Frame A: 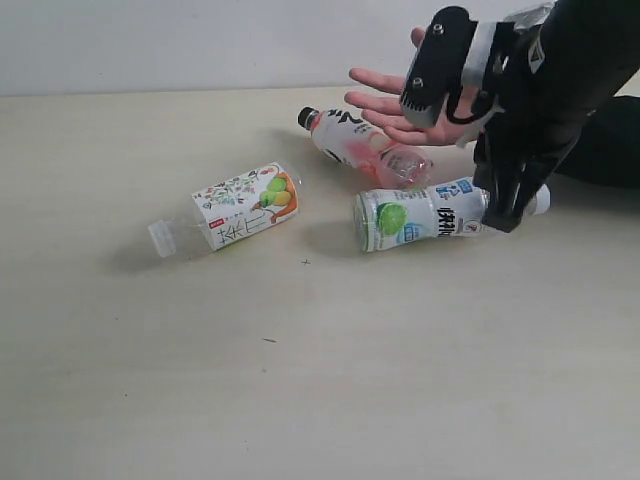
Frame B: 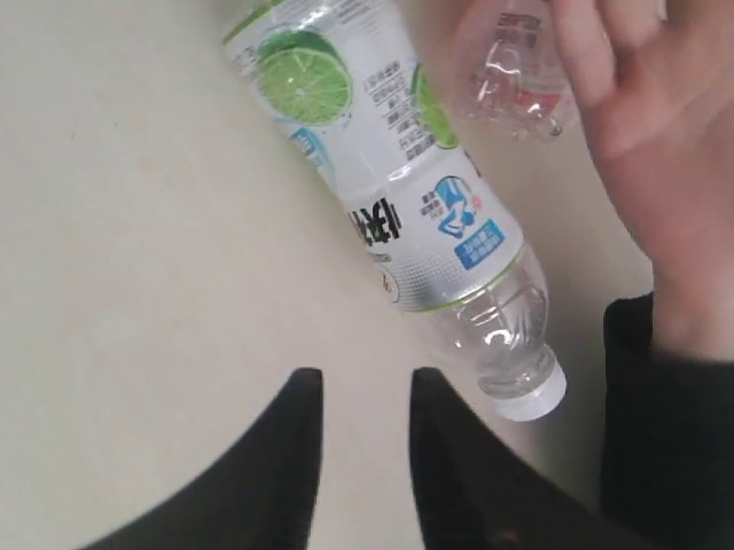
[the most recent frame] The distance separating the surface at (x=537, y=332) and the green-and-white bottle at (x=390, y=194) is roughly 10 cm.
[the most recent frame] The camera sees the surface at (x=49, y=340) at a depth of 25 cm.
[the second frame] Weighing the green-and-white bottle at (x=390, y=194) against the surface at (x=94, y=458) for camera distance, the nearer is the green-and-white bottle at (x=390, y=194).
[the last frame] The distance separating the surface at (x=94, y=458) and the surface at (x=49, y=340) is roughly 6 cm.
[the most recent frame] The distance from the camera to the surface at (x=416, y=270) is 24 cm.
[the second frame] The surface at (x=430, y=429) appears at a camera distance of 10 cm.
